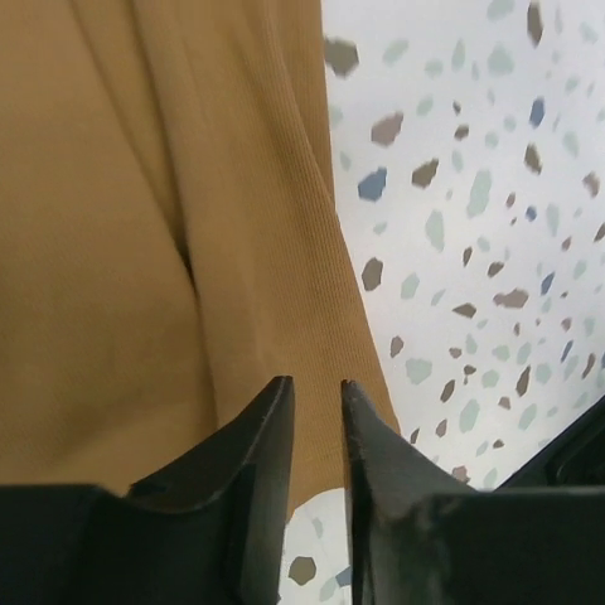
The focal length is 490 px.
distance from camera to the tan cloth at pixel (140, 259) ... 0.161m
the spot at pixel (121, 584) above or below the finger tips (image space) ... below
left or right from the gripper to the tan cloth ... left
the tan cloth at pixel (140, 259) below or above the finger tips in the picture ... above
